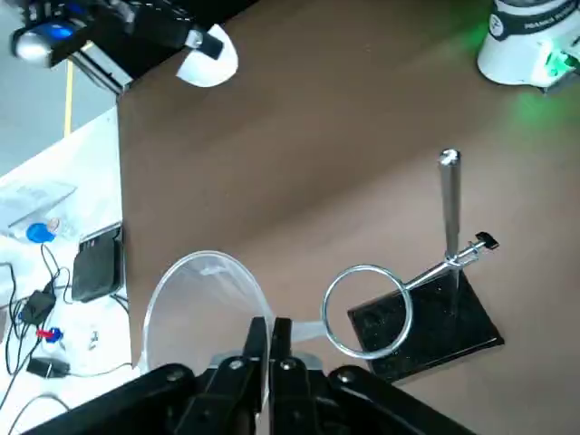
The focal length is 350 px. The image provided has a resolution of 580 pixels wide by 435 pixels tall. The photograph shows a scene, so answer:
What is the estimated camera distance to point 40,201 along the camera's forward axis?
3.629 feet

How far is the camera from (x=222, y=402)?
8.3cm

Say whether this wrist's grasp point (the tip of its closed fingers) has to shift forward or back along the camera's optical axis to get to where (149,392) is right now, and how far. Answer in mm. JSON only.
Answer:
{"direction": "back", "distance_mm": 61}

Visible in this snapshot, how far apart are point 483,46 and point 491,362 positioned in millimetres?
583

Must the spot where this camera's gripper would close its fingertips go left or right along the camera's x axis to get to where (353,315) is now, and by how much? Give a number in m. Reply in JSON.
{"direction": "right", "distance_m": 0.119}

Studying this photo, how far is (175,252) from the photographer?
84.9 centimetres

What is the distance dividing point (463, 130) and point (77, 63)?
1.135m

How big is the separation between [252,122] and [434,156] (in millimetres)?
463

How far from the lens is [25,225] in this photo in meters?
1.057

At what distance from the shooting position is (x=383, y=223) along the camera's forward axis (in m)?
0.676

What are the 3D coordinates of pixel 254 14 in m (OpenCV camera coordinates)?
(-0.117, -0.652, 1.090)

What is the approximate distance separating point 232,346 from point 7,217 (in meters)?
1.166

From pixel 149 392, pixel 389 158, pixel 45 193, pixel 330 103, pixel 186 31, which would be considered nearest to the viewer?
pixel 149 392

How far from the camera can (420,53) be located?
0.792 metres

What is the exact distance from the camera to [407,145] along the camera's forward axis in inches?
28.27

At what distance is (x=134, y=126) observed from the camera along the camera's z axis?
111.0 centimetres

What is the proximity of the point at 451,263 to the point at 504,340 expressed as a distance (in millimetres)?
338

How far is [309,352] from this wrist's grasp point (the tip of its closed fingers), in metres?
0.518

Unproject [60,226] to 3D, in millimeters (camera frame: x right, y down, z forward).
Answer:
(-622, 10, 938)

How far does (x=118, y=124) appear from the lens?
3.775 ft

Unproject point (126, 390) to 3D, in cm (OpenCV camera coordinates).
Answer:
(-4.5, 4.6, 9.6)

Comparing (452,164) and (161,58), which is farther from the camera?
(161,58)

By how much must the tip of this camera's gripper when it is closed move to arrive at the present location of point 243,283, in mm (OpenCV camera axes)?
(-20, -15, 53)

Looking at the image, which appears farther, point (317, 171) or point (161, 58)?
point (161, 58)

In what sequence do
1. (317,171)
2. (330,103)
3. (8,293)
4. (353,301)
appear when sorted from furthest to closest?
1. (8,293)
2. (330,103)
3. (317,171)
4. (353,301)

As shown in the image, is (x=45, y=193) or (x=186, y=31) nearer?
(x=186, y=31)

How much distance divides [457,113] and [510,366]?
0.471 m
